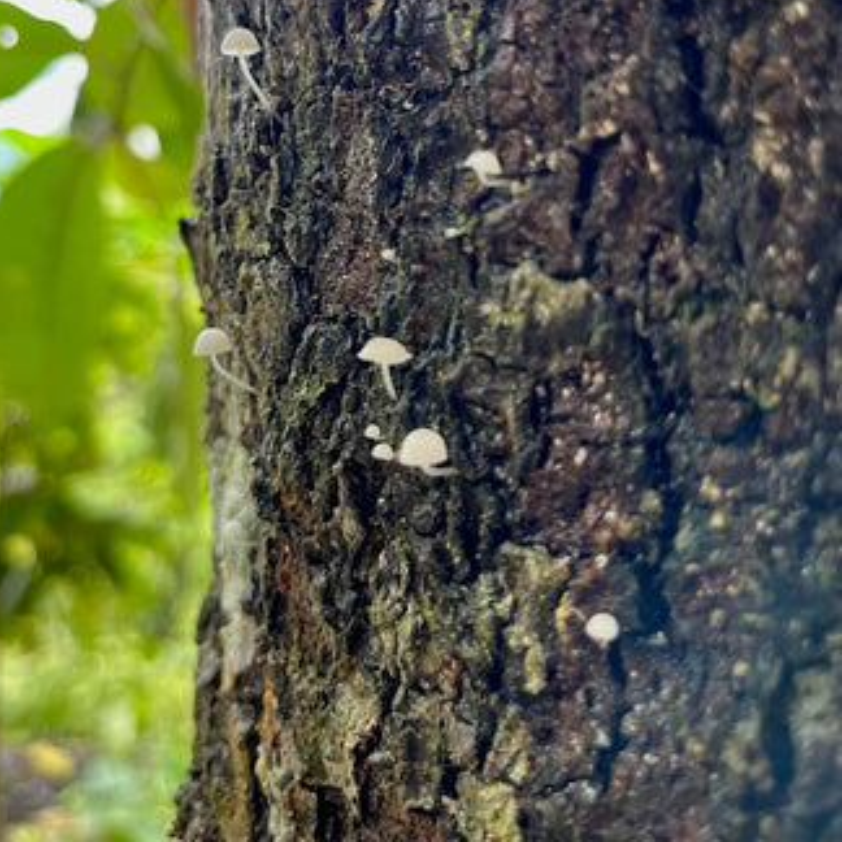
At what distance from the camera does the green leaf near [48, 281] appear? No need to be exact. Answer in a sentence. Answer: The camera is 0.75 m from the green leaf near [48, 281].
